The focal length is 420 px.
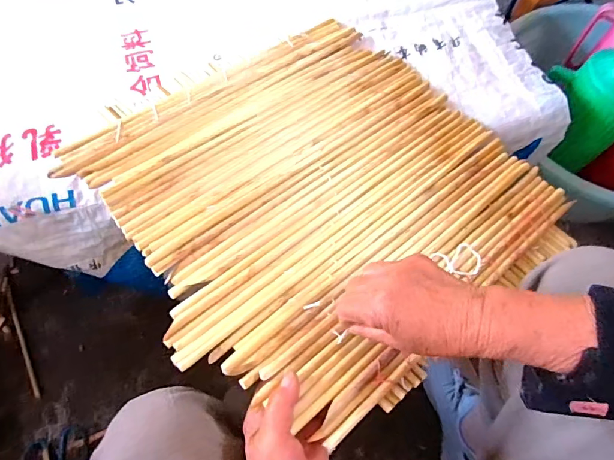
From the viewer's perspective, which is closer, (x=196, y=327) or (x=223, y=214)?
(x=196, y=327)

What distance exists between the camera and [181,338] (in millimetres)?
362

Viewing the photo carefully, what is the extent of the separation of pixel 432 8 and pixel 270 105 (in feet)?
1.145

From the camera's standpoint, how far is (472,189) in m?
0.502

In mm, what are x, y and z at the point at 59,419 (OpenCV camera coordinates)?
(-392, 301, 666)

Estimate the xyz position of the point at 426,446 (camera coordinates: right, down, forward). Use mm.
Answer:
(194, 350, 673)

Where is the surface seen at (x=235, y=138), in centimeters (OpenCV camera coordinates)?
(-8.3, -10.6, 49.3)

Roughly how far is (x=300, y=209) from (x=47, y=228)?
0.310 metres

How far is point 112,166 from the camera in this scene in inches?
17.95

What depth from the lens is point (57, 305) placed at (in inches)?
29.05

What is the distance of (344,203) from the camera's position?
46.4 cm

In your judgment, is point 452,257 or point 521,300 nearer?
point 521,300

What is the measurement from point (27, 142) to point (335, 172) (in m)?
0.399

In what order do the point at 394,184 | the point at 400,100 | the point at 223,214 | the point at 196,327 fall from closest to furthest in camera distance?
the point at 196,327 < the point at 223,214 < the point at 394,184 < the point at 400,100

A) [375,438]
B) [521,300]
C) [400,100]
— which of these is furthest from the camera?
[375,438]

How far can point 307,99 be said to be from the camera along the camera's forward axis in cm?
54.4

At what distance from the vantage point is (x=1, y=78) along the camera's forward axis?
0.577m

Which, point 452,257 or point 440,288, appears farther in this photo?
point 452,257

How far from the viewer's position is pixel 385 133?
53.6 centimetres

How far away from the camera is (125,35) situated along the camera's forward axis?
2.052 feet

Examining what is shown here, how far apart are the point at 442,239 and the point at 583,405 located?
0.200 meters

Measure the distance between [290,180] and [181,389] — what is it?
0.240 metres

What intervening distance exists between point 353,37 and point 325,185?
11.69 inches
